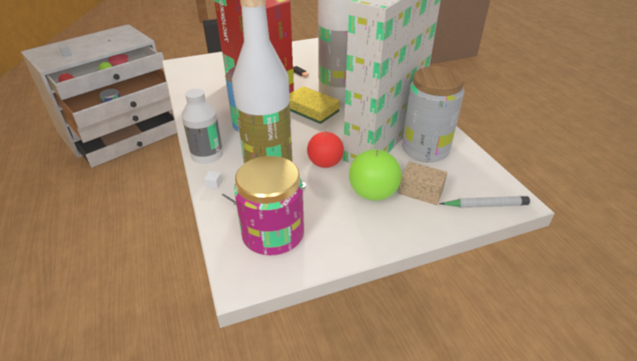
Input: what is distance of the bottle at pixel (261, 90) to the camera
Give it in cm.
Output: 57
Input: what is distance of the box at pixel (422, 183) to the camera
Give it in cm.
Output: 66
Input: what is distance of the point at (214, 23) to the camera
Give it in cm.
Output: 237
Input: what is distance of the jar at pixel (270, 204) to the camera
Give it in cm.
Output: 54
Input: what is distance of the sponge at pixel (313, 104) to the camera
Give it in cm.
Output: 85
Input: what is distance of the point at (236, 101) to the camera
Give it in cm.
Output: 60
